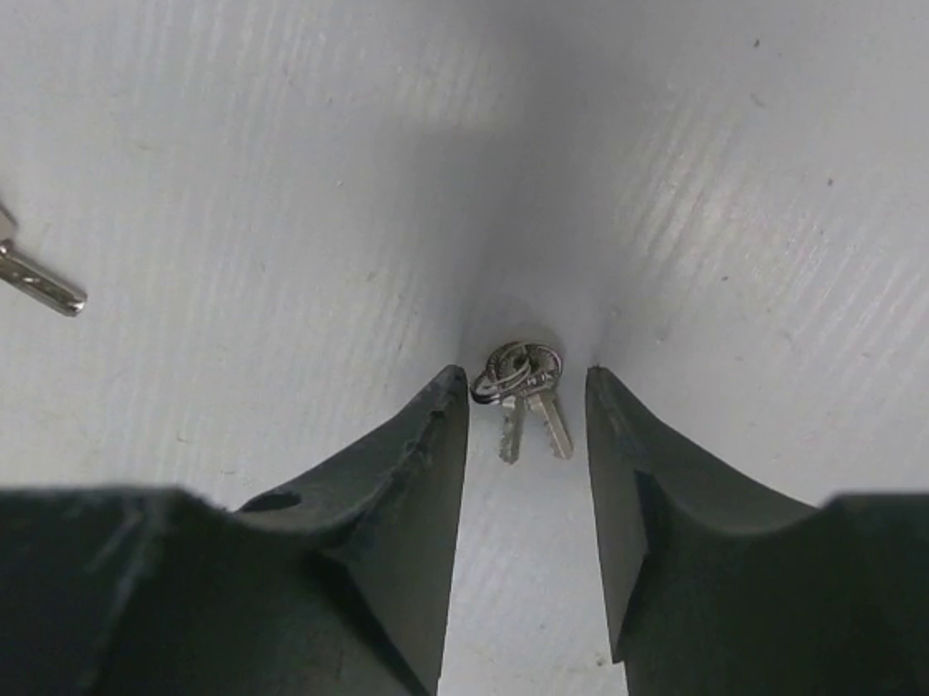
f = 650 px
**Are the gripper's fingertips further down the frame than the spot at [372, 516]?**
no

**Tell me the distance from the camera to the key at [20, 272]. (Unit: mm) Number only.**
143

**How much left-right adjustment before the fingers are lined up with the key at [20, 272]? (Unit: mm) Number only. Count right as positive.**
-113

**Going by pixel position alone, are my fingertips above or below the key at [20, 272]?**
below

